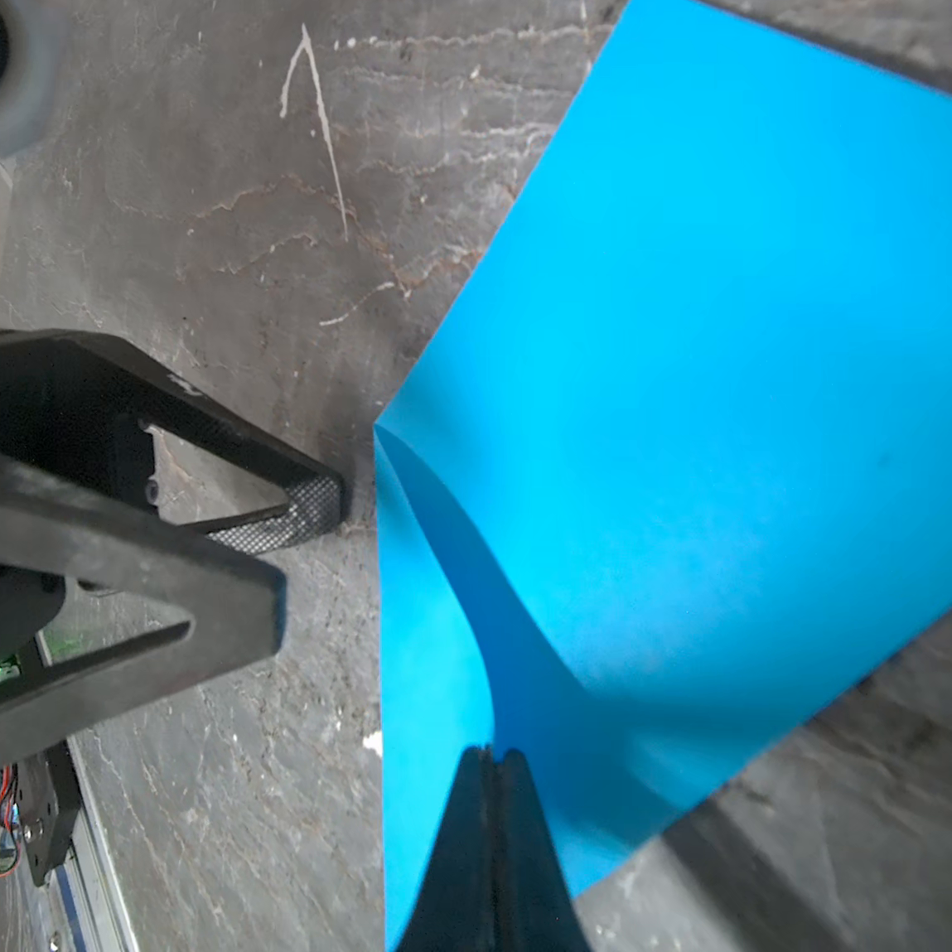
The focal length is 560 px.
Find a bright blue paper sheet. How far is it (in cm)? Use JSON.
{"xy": [826, 328], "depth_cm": 8.0}
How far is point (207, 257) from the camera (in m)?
0.21
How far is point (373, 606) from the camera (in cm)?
14.6
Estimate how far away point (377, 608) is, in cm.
14.5
